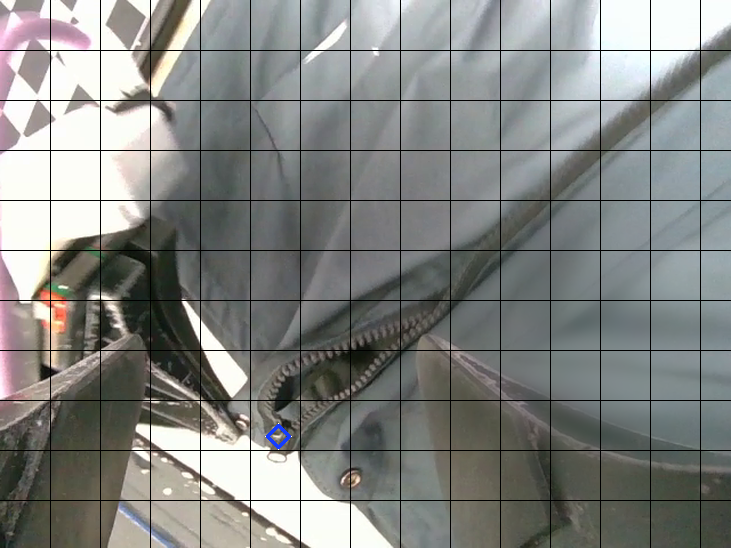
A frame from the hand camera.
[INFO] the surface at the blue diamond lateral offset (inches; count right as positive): -0.2
